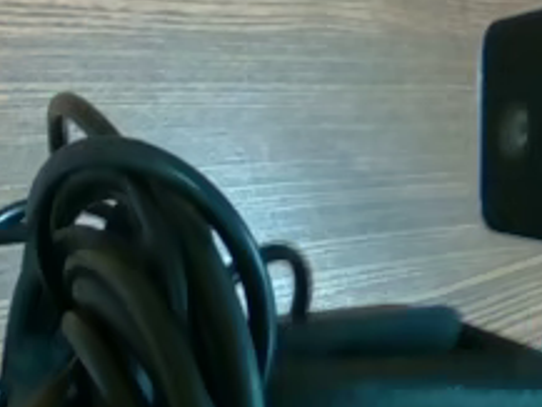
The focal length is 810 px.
[request] distance from the surface at x=430, y=73 to the surface at x=465, y=205 (cm)?
[reply] approximately 6.5 cm
[request] What is the distance between the surface at x=141, y=168 and the surface at x=231, y=71, measured point to point (cm)?
[reply] approximately 21.3 cm
[request] How far is the surface at x=430, y=73 from where the picture was taken (cm)?
[reply] approximately 39.1 cm
[request] Range to the surface at x=141, y=168 (cm)?
[reply] approximately 10.1 cm
[request] Quick one: the surface at x=231, y=71 nearer the lens than the surface at x=206, y=365?
[reply] no
[request] What is the distance between the camera and the surface at x=450, y=186 (cm)?
[reply] approximately 39.1 cm
[request] Tell me if the surface at x=520, y=288 is nearer to the camera than 20 cm.
[reply] no
